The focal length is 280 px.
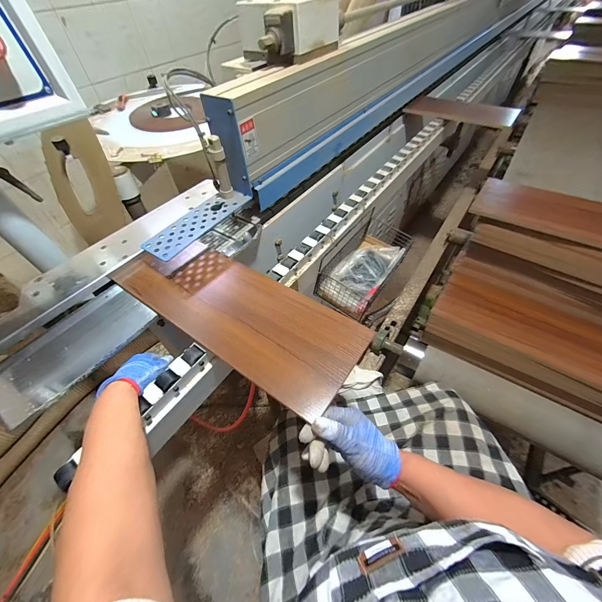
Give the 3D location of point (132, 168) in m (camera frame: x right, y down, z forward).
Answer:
(-0.575, -0.454, 0.971)

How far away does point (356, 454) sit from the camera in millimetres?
344

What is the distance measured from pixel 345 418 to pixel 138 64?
247.8 cm

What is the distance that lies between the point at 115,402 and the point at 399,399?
541mm

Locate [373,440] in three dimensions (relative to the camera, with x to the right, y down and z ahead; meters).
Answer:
(0.091, 0.175, 0.355)

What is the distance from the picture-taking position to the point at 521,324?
0.612 metres

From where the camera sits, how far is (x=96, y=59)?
1689 millimetres

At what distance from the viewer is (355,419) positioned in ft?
1.217

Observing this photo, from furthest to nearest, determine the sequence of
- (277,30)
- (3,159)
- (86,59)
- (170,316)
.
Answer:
(86,59) > (3,159) > (277,30) > (170,316)

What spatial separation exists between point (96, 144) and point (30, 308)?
59.9 cm

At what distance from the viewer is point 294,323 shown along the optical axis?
452 mm

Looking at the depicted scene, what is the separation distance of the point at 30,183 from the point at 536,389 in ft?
7.965

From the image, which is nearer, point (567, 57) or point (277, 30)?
point (277, 30)

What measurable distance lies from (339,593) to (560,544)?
242 millimetres

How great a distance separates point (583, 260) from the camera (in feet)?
1.937

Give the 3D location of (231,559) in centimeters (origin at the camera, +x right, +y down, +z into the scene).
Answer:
(-24.0, 88.6, 97.3)

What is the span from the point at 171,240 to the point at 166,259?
0.047 meters

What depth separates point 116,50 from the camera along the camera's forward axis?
1.726 m

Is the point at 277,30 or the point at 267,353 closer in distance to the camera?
the point at 267,353

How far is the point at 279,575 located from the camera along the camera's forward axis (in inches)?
16.63

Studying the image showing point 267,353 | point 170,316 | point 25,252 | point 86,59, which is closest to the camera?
point 267,353

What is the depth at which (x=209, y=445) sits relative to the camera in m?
1.219

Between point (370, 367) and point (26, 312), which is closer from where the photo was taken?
point (26, 312)
